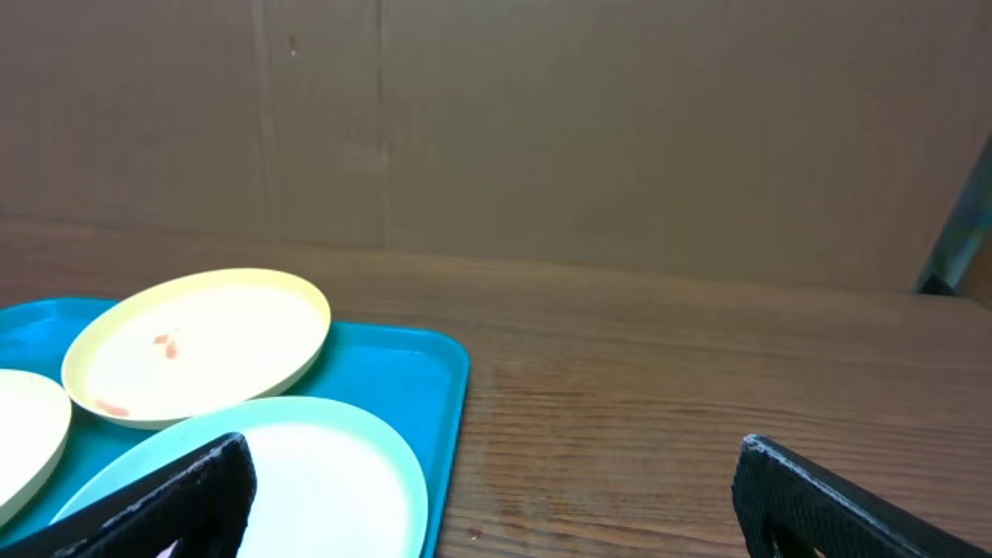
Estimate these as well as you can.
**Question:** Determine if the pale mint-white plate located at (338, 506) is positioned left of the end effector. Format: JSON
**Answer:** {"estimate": true}

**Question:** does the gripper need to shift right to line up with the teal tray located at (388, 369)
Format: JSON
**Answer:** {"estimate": false}

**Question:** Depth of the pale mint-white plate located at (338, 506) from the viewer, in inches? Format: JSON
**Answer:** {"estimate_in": 11.4}

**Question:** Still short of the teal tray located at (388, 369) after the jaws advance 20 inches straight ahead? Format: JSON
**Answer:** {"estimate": false}

